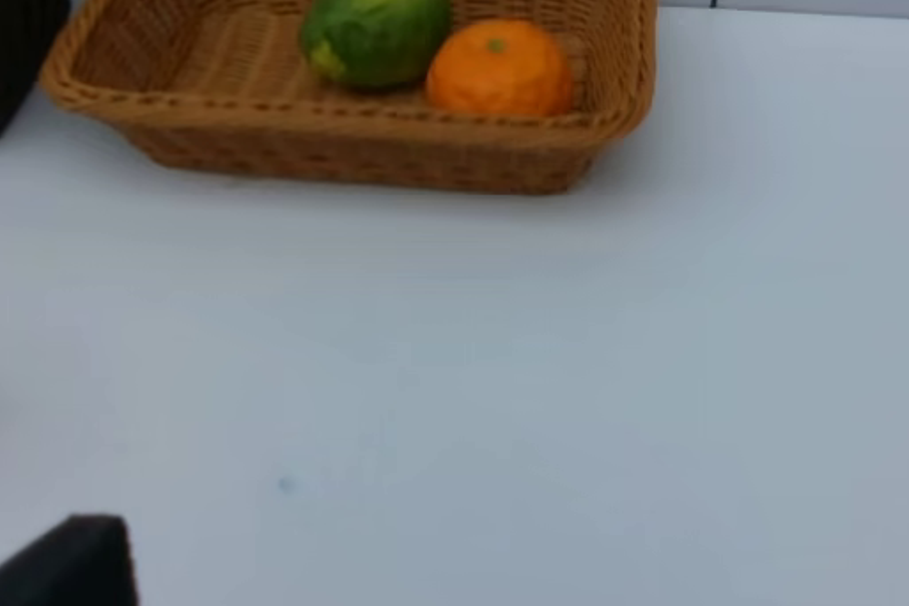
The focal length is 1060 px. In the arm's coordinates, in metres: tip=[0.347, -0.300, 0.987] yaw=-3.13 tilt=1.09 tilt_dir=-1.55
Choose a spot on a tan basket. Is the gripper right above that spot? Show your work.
Tan basket: pixel (353, 153)
Spot straight below the gripper: below the image
Gap right in the image ≈ -0.086 m
Gap up in the image ≈ 0.342 m
Image right, in the arm's axes = (cos(yaw), sin(yaw)) = (cos(-3.13), sin(-3.13)) = (-1.000, -0.012)
Image up, in the arm's axes = (-sin(yaw), cos(yaw)) = (0.012, -1.000)
Move = gap right × image right + gap up × image up = -0.086 × (-1.000, -0.012) + 0.342 × (0.012, -1.000) = (0.090, -0.341) m
Target = tip + move = (0.347, -0.300) + (0.090, -0.341) = (0.437, -0.641) m
Distance to move = √(0.090² + (-0.341)²) = 0.353 m
Lined up (within 0.02 m)? 0.353 ≥ 0.02, so no
